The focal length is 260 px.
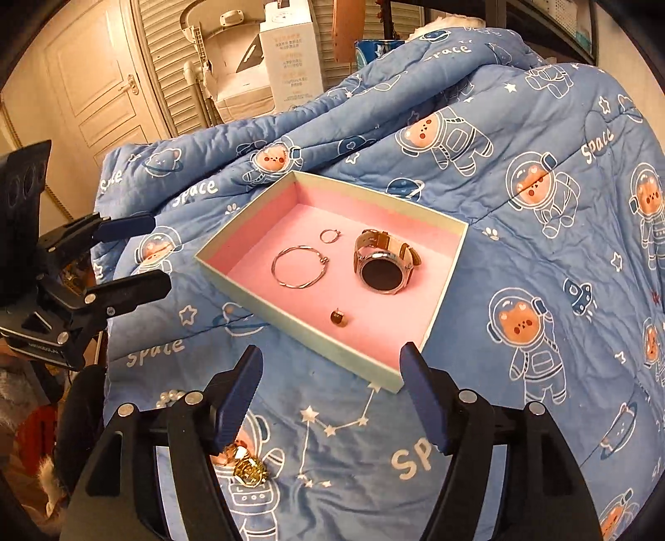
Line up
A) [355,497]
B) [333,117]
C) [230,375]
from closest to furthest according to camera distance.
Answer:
[230,375] < [355,497] < [333,117]

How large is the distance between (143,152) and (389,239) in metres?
0.375

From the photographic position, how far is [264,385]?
18.0 centimetres

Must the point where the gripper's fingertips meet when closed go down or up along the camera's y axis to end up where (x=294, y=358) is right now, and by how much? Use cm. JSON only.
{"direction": "down", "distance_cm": 2.4}

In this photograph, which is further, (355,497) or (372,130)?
(372,130)

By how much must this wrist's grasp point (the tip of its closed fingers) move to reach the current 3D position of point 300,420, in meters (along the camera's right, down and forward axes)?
(-0.024, 0.064, 0.035)

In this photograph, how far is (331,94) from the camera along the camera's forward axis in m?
0.331

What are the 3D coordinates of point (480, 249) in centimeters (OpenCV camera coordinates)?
(15.8, -3.4, 23.9)

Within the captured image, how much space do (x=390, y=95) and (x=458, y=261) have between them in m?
0.217

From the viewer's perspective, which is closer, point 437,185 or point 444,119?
point 444,119

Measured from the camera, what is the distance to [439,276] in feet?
0.744

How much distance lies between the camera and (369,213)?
258 mm

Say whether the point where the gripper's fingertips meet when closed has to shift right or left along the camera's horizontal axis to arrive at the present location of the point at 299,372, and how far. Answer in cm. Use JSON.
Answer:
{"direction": "left", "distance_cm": 2.6}

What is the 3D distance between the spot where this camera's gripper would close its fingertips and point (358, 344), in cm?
7.2

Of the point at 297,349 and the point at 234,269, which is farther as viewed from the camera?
the point at 234,269

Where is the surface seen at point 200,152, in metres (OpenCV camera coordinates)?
(-0.179, -0.173, 0.280)

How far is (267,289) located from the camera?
23.7cm

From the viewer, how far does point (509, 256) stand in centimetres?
22.8

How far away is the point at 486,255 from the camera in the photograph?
233 mm

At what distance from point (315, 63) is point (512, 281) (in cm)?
54.0

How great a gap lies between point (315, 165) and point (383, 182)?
0.094 meters

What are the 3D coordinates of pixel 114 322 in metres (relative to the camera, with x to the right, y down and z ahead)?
(-0.256, 0.049, 0.216)

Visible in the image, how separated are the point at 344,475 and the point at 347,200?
0.251 meters

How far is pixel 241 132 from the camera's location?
0.959ft

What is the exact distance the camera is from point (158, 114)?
0.925 m

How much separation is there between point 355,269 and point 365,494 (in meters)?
0.181

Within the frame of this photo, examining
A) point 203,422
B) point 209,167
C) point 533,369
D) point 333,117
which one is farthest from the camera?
point 209,167
